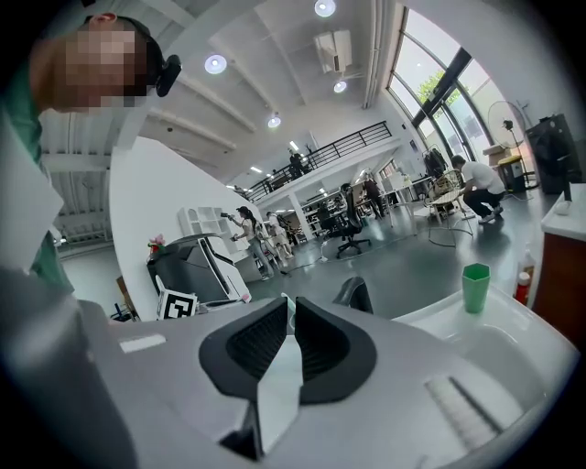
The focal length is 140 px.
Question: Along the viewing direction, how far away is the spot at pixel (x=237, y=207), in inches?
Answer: 141.0 inches.

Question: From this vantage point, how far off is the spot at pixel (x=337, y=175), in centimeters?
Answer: 540.5 centimeters.

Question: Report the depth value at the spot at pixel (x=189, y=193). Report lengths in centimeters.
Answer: 239.8 centimeters.

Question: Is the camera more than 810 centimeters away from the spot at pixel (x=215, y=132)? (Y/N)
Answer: N.

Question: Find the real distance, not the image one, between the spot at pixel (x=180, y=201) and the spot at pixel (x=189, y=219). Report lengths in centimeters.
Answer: 46.2 centimeters.

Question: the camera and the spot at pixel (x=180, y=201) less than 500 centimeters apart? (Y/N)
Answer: Y.

